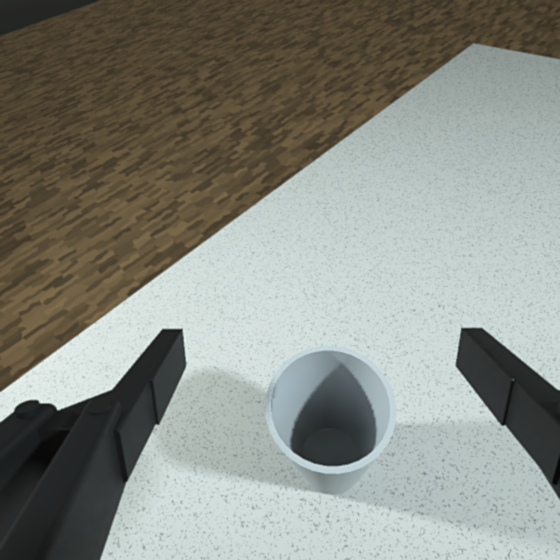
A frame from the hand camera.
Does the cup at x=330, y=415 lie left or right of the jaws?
Right.

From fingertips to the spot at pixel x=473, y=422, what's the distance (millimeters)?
215mm.

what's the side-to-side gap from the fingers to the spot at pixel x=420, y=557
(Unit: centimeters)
Right 7.1cm.

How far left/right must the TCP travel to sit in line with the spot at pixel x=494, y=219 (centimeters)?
Right 20.5cm.

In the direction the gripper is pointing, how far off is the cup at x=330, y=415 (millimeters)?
114mm.

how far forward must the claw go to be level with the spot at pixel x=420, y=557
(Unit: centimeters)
5.7cm.

